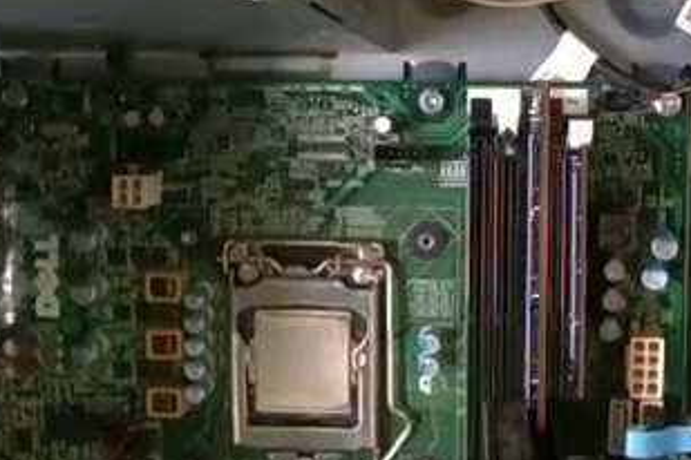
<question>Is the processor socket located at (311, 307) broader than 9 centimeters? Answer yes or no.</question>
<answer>No.</answer>
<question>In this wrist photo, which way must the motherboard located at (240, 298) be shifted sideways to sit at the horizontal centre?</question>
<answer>Right.</answer>
